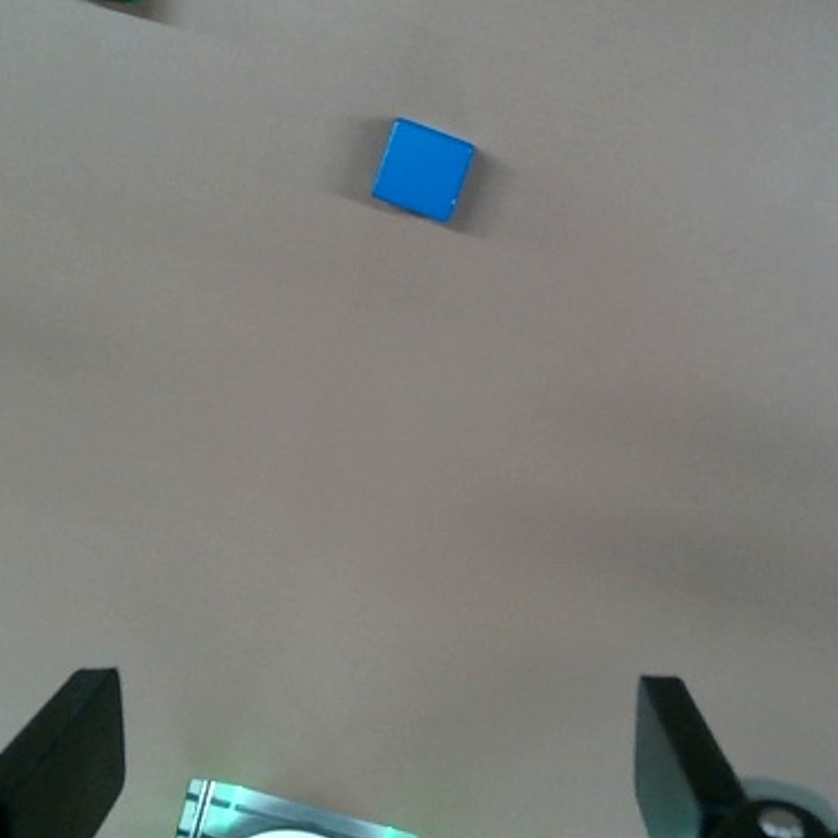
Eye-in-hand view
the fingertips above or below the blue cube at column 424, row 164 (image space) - below
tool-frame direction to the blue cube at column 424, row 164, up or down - up
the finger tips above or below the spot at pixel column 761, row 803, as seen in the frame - above
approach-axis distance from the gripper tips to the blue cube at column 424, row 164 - 38.2cm
